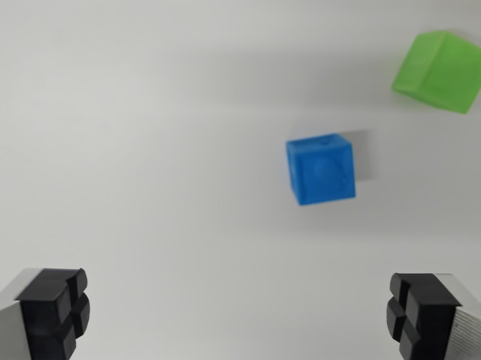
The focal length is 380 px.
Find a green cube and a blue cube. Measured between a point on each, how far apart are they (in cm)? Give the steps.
Green cube: at (440, 73), depth ~ 32.9 cm
Blue cube: at (321, 161), depth ~ 35.5 cm
Difference in the image plane ~ 12.2 cm
Depth difference = 35.5 - 32.9 = 2.6 cm
Total distance = sqrt(difference in the image plane**2 + depth difference**2) = sqrt(12.2**2 + 2.6**2) = 12.5 cm
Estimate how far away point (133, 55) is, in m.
0.368
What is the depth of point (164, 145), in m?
0.394
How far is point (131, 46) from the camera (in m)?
0.366
